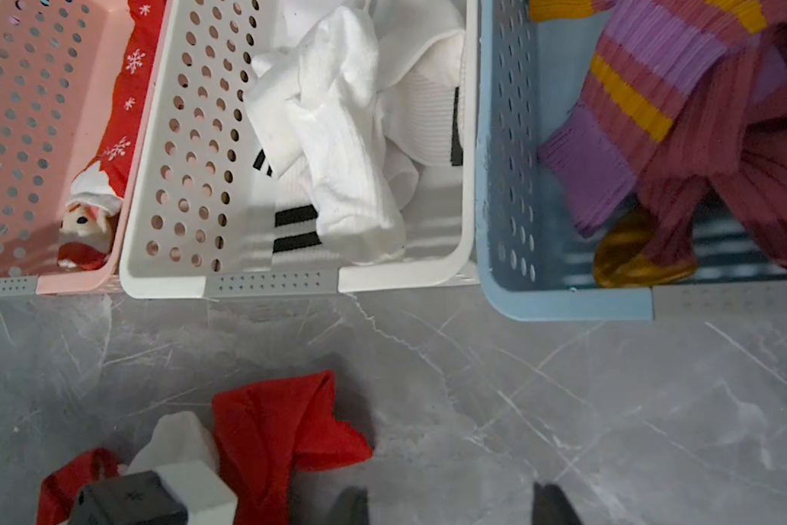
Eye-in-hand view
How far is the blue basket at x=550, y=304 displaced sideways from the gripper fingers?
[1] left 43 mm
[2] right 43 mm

[2] right 43 mm

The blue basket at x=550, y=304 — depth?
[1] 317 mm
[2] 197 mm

[2] 197 mm

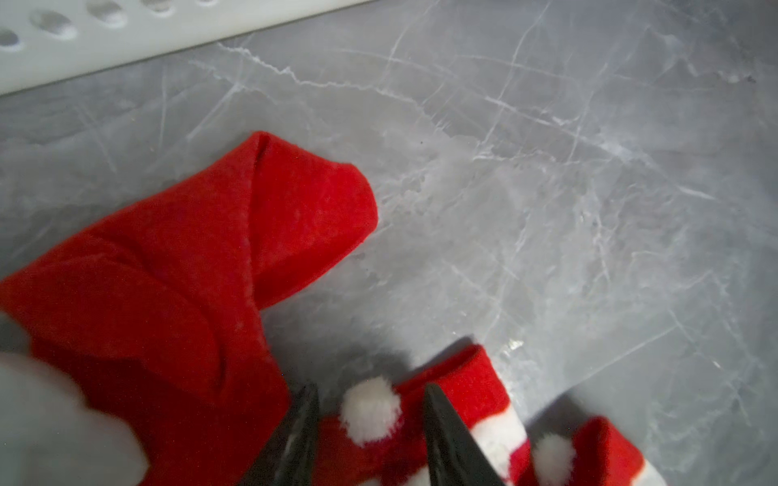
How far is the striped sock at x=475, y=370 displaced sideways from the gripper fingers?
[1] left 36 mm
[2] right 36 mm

[2] right 36 mm

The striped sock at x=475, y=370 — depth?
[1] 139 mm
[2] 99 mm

[2] 99 mm

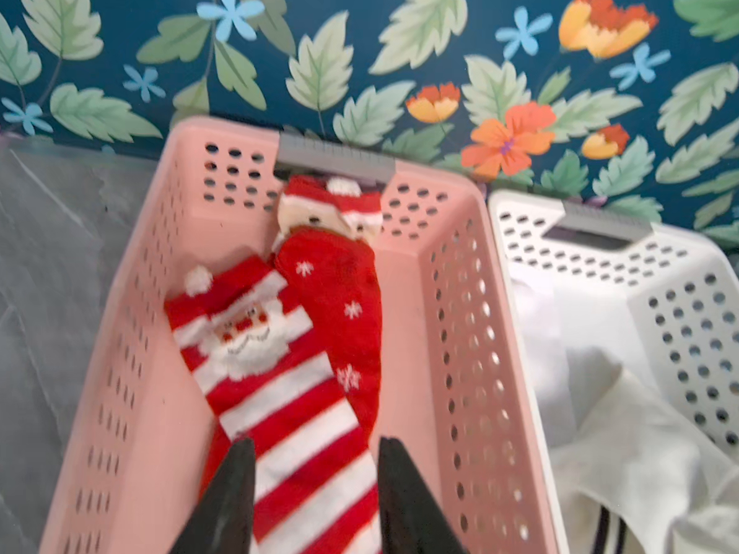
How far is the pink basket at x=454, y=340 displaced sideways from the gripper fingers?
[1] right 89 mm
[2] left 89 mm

[1] right 89 mm

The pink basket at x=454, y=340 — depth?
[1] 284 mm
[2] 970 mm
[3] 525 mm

[1] 284 mm

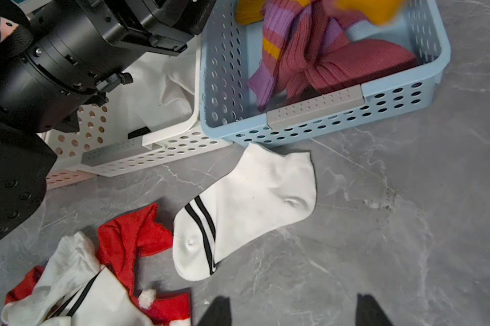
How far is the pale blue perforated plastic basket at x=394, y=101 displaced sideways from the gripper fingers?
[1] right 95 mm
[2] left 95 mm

[1] right 95 mm

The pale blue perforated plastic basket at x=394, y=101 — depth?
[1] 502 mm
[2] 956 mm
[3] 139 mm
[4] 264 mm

[4] 264 mm

